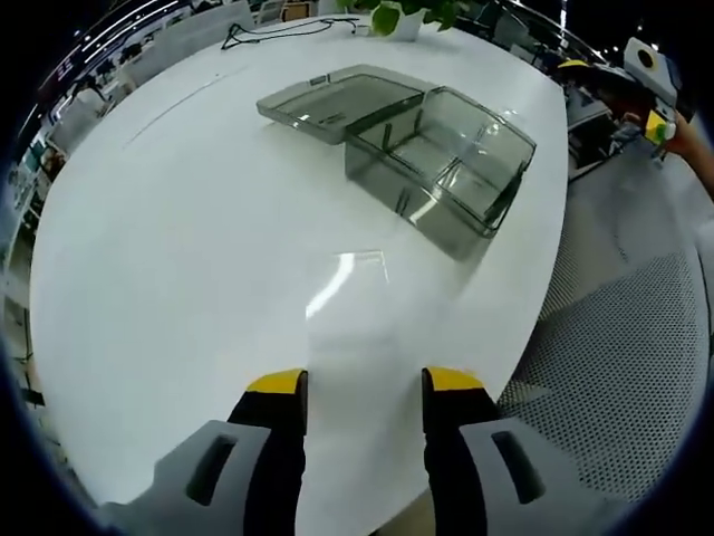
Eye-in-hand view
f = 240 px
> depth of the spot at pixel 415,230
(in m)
about 0.165 m
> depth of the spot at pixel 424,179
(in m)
about 0.127 m
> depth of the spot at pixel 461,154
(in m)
about 0.206 m
